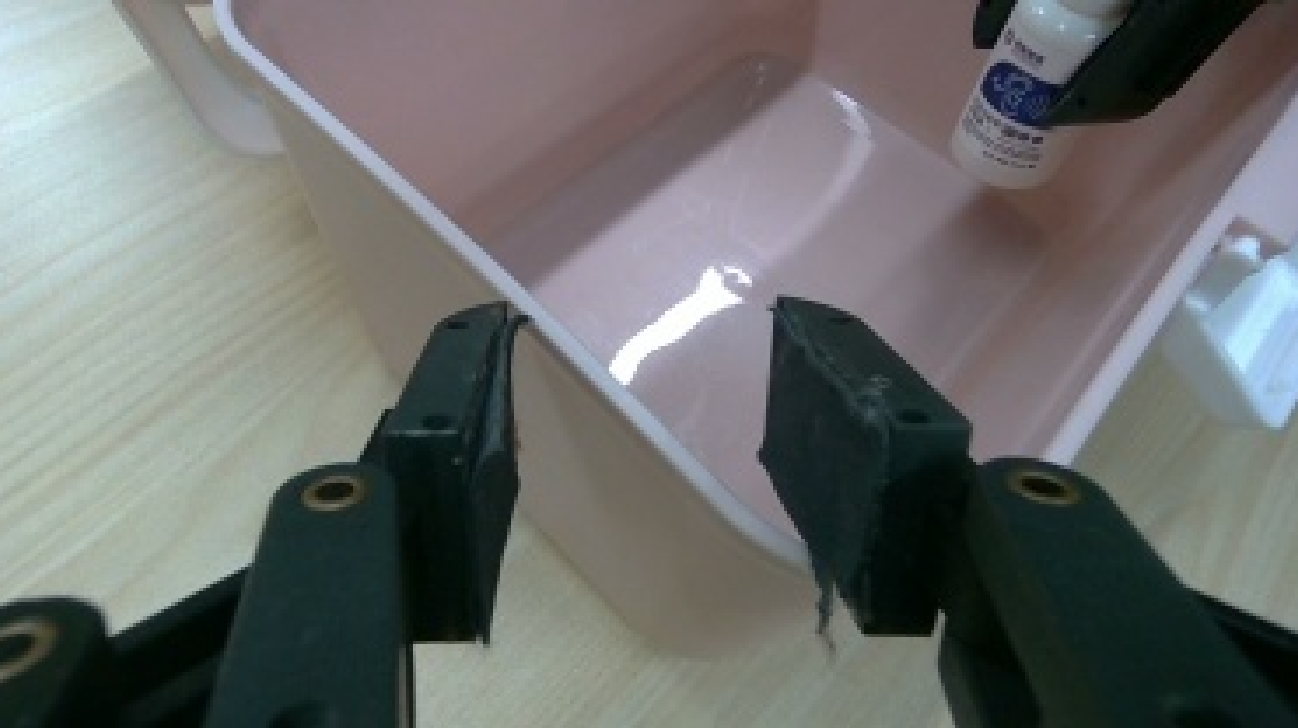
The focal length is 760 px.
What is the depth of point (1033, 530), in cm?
6.1
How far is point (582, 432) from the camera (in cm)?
10.4
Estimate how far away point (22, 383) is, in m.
0.229
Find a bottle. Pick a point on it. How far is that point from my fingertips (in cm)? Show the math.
Where the fingertips would meet: pixel (649, 359), depth ≈ 11.4 cm
Bottle: pixel (1072, 8), depth ≈ 18.5 cm
Ahead = object depth - fingertip depth = 18.5 - 11.4 = 7.1 cm
Right of the fingertips ≈ 11.0 cm
Down from the fingertips ≈ -8.1 cm
Total distance = √(ahead² + right² + down²) = √(7.1² + 11.0² + (-8.1)²) = 15.4 cm
